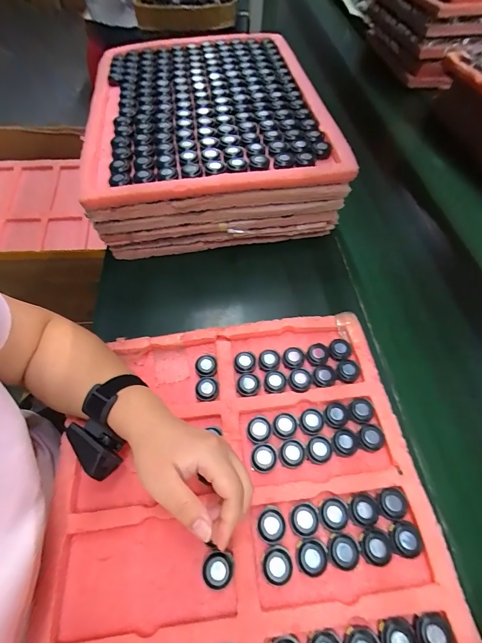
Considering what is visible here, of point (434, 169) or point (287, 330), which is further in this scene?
point (434, 169)

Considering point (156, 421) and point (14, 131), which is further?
point (14, 131)

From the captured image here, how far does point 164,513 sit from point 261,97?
64.3 cm

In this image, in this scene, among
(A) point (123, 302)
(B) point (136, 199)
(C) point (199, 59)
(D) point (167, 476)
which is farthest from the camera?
(C) point (199, 59)

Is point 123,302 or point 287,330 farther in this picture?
point 123,302

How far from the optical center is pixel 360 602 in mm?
280

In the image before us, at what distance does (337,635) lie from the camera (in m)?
0.270

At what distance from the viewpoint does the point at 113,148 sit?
0.466m

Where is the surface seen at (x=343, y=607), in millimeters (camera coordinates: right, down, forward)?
(91, 254, 278)

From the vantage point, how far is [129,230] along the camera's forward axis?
1.535 ft

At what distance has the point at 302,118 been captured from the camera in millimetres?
500

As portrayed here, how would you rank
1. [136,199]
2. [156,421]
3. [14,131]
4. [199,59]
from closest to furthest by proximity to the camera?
[156,421], [136,199], [199,59], [14,131]

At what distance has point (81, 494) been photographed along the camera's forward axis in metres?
0.338

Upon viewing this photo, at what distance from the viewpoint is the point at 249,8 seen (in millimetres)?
1251

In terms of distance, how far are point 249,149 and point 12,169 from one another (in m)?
0.737

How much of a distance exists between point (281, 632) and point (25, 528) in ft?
0.760

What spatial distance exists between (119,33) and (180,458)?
2129mm

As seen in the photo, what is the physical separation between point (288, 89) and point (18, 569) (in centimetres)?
71.7

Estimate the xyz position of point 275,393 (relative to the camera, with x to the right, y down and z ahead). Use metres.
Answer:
(0.043, 0.088, 0.383)

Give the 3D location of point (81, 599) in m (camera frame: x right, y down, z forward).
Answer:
(-0.149, 0.260, 0.293)

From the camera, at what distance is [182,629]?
0.273 m

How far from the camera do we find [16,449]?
0.271 m

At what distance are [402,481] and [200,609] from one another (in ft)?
0.757
